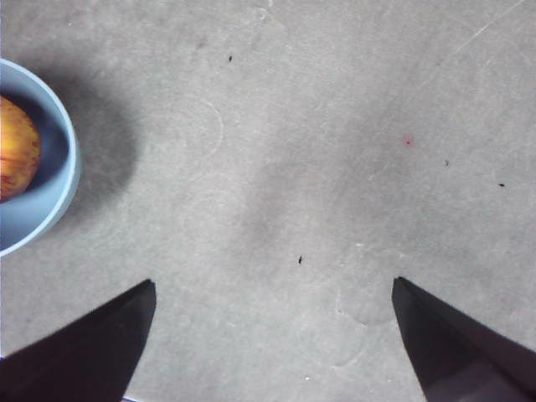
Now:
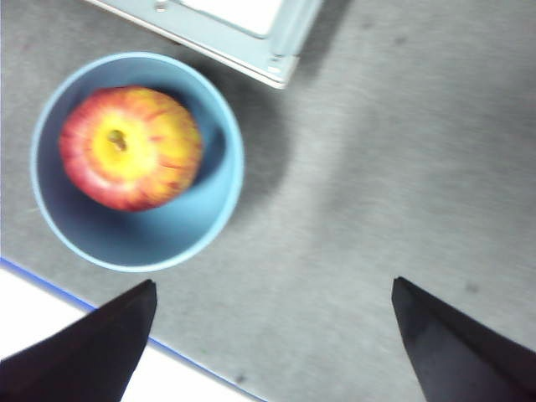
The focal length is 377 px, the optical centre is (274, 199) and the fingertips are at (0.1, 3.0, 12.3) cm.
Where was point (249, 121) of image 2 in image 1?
[94, 124]
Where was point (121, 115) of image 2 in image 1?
out of view
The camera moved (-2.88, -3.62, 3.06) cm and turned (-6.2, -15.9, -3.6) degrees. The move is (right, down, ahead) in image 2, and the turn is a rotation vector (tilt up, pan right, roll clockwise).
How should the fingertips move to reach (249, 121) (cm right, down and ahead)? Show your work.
Match in image 1: (94, 124)
Lens distortion: small
Without the rotation = (94, 124) rotated by (6.2, 15.9, 3.6) degrees = (213, 81)
Parallax in y = 81 - 121 = -40 px
Pixels from centre = 81 - 199 = -118 px
Depth = (focal length * move down - pixels from centre * move ahead) / parallax = (377 * (-3.62) - (-118) * 3.06) / (-40) = (-1364.74 - (-361.08)) / (-40) = -1003.66 / (-40) = 25.1 cm
Right of the camera = (x - centre x) * depth / focal length = (249 - 274) * 25.1 / 377 = -1.7 cm
Down from the camera = (y - centre y) * depth / focal length = (121 - 199) * 25.1 / 377 = -5.2 cm
From the fingertips = (right, down, depth) - fingertips = (-1.7, -5.2, 25.1) - (0.1, 3.0, 12.3) = (-1.8, -8.2, 12.8) cm
If I closed now, would that point be between the fingertips? no
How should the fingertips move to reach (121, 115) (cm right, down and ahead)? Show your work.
Match in image 1: out of view, so can't triangulate
Estimated depth ~ 19.8 cm
Right of the camera = (x - centre x) * depth / focal length = (121 - 274) * 19.8 / 377 = -8.0 cm
Down from the camera = (y - centre y) * depth / focal length = (115 - 199) * 19.8 / 377 = -4.4 cm
From the fingertips = (right, down, depth) - fingertips = (-8.0, -4.4, 19.8) - (0.1, 3.0, 12.3) = (-8.1, -7.4, 7.5) cm
If I closed now, would that point be between the fingertips? no
